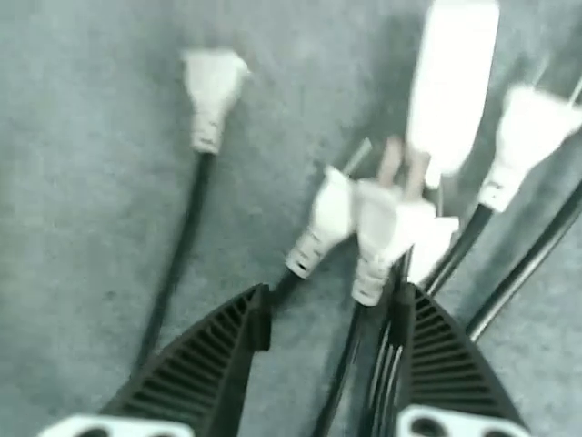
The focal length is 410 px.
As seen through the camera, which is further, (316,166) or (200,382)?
(316,166)

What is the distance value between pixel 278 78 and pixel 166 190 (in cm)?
6.6

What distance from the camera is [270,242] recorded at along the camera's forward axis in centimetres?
15.8

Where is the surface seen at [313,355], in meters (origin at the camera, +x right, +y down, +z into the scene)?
(0.004, 0.049, 0.148)

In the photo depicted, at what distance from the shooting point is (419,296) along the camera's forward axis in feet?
0.376

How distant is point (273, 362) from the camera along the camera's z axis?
0.497 ft

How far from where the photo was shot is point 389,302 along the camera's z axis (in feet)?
0.465

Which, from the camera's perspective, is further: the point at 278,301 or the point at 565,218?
the point at 278,301

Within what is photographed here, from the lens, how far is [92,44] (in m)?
0.193

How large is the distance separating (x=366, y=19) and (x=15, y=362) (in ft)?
0.686

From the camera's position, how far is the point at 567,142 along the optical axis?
13.6cm

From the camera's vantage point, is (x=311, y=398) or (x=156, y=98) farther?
(x=156, y=98)

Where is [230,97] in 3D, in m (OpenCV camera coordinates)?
(-0.029, -0.049, 0.165)

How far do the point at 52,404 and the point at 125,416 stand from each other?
12.6cm

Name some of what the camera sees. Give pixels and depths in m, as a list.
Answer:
- white outlet socket [452,78]: 0.124 m
- lone plug [211,87]: 0.162 m

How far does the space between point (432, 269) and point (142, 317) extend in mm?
115

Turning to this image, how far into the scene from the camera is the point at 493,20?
12.2cm

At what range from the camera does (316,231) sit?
14.5 centimetres
